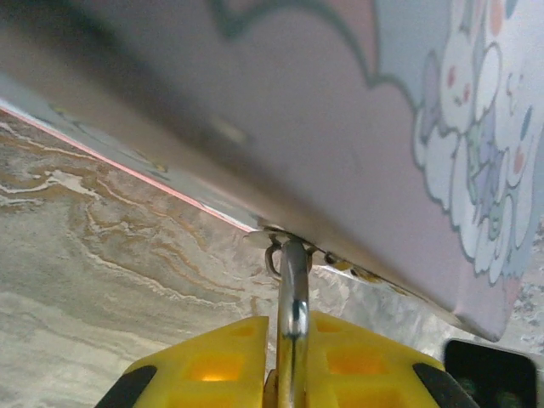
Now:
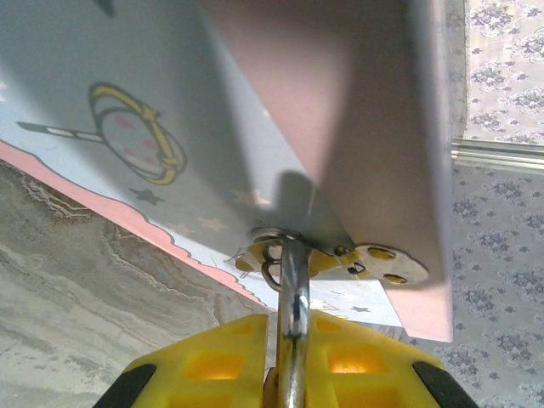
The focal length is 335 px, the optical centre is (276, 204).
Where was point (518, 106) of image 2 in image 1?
out of view
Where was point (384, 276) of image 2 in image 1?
moved
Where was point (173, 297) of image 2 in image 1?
[191, 305]
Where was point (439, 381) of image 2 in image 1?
on the gripper
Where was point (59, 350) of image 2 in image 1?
[24, 395]
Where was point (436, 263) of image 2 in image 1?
moved
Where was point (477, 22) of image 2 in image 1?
out of view
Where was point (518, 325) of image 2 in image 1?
out of view
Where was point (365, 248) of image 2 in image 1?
moved
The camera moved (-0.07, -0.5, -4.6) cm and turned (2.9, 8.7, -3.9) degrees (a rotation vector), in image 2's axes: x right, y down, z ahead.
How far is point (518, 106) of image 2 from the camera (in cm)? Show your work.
In image 1: out of view, so can't triangulate
Depth ≈ 58.2 cm
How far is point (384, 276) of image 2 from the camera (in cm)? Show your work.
In image 1: it moved, so can't triangulate
Depth ≈ 7.7 cm
